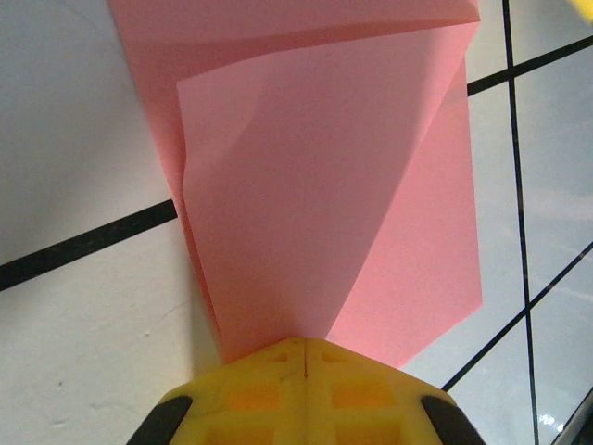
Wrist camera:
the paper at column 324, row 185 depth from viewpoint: 92 millimeters
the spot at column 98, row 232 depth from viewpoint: 66 millimeters
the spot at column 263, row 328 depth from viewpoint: 88 millimeters
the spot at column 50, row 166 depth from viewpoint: 61 millimeters
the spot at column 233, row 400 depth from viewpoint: 72 millimeters
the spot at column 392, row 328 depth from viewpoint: 114 millimeters
